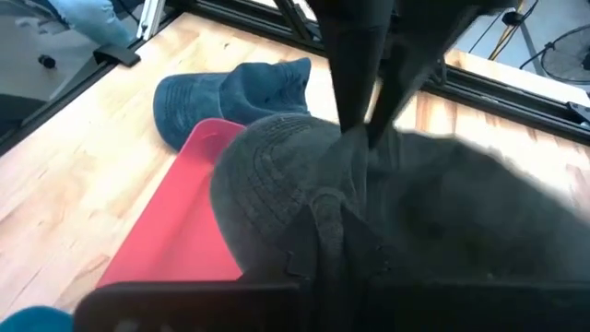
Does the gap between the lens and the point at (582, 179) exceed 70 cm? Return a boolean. false
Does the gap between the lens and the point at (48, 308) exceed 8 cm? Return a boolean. true
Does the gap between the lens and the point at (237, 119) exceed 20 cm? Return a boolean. true
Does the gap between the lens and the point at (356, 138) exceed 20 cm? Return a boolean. false
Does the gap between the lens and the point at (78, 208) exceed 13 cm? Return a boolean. true
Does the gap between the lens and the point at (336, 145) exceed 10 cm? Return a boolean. true
